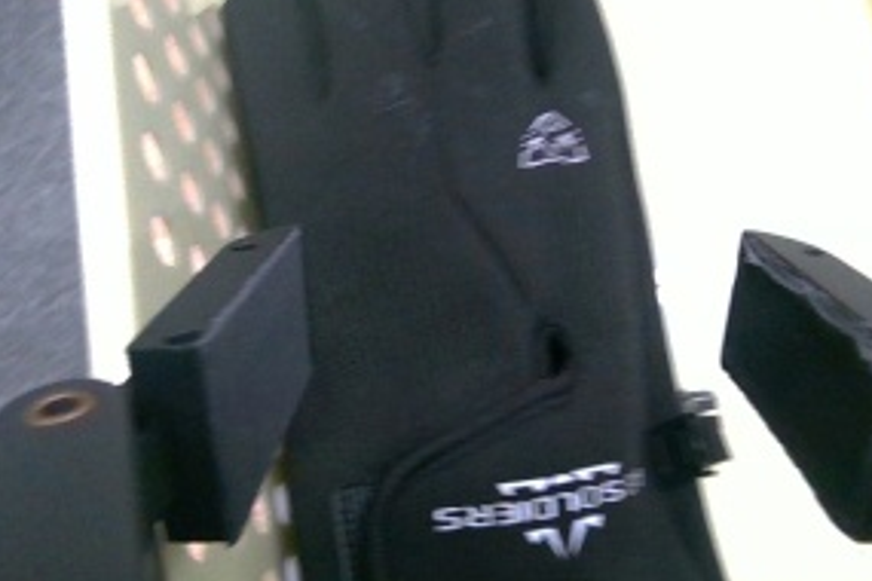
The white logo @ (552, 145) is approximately 0.6 inches in width.
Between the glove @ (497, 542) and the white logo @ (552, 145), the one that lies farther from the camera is the white logo.
